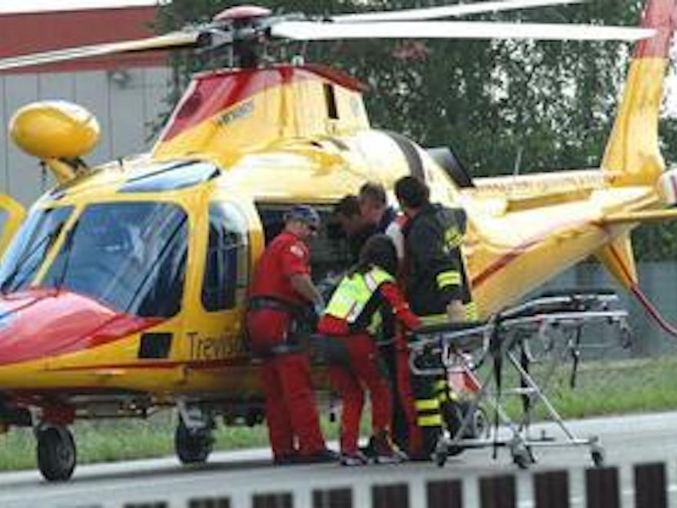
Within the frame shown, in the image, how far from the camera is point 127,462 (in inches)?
860

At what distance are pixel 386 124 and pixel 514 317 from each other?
1936 inches

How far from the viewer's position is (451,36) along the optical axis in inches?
789

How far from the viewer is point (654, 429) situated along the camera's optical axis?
21.6 metres

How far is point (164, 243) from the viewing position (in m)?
19.6

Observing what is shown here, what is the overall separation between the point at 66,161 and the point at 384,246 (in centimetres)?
440

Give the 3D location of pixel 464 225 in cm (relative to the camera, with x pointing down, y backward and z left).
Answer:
(-22, -2214, -99)

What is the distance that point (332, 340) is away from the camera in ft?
61.4

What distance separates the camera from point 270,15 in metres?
21.2

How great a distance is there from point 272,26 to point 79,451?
4201 millimetres

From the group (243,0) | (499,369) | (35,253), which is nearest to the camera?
(499,369)

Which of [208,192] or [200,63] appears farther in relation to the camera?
[200,63]

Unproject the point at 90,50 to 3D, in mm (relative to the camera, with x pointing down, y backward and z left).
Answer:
(-1475, -20473, 1798)

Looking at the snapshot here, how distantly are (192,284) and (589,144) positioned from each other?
153 feet

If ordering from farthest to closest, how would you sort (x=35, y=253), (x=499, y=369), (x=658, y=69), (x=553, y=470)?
(x=658, y=69), (x=35, y=253), (x=499, y=369), (x=553, y=470)

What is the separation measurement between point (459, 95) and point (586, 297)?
165 ft

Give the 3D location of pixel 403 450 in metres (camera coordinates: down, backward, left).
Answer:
(1.30, -18.67, -0.43)

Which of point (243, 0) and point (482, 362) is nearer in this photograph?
point (482, 362)

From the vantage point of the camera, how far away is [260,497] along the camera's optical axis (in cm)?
744

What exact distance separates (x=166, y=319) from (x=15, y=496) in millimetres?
2348

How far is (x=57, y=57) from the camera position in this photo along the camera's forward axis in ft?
66.9

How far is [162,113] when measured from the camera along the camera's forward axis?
7514 centimetres

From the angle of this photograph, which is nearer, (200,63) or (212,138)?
(212,138)
